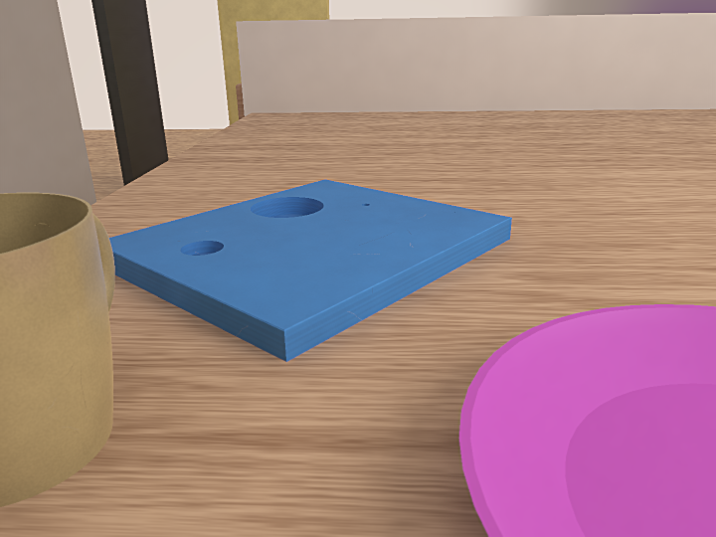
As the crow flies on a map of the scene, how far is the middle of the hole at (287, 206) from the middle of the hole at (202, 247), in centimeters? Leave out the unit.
8.9
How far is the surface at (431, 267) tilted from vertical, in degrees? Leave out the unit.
0
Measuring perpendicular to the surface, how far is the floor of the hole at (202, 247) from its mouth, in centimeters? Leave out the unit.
0.8
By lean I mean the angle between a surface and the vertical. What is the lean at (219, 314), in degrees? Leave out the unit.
0
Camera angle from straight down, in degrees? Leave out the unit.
67
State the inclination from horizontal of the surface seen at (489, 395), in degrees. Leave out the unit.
38
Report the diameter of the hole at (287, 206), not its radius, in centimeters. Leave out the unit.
5.1
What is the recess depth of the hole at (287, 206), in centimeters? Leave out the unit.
1.3
